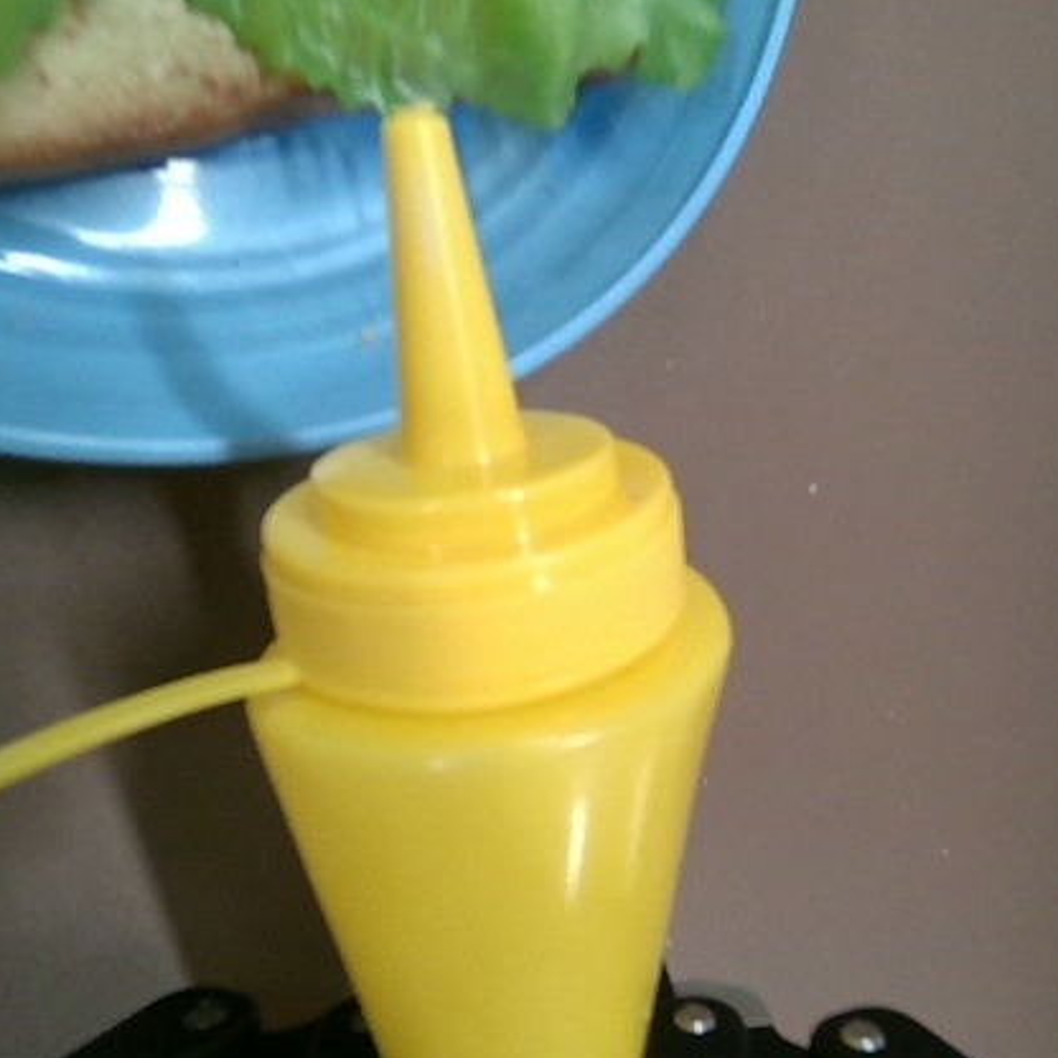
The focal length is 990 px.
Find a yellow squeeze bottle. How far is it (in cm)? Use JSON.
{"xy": [507, 647], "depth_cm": 8.0}
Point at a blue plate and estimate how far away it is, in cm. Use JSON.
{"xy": [179, 311], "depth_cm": 13.3}
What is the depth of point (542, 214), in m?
0.15
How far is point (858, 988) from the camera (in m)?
0.25
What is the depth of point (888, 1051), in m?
0.11
